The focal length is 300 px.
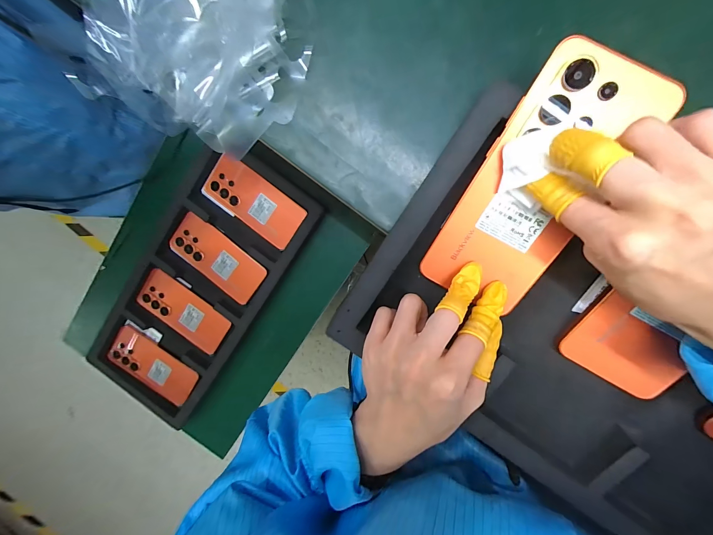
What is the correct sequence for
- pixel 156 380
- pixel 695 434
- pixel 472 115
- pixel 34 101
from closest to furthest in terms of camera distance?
pixel 472 115
pixel 695 434
pixel 34 101
pixel 156 380

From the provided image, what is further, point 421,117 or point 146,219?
point 146,219

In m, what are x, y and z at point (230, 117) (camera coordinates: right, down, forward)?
(-0.105, -0.124, 0.250)

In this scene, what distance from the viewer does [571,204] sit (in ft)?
0.543

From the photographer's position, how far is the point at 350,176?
244 millimetres

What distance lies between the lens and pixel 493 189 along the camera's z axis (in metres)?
0.208

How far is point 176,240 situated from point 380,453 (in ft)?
1.485

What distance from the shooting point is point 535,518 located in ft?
0.661

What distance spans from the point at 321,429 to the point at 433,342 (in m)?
0.113

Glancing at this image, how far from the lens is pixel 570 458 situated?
9.92 inches

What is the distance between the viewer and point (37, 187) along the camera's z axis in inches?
17.20

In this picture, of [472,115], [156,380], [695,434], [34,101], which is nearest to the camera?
[472,115]

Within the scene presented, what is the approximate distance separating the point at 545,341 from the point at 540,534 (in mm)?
125

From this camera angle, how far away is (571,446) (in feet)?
0.821

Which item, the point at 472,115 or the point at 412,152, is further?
the point at 412,152

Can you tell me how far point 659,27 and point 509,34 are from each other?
0.328 feet

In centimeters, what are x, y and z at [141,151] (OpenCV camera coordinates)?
(-38.1, -20.5, 53.3)

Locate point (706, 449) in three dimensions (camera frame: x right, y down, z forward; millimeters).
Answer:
(266, 138, 229)

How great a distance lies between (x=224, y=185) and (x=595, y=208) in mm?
479

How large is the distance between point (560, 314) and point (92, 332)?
68.3cm

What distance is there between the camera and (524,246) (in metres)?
0.214

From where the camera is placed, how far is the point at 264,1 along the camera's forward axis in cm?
23.4
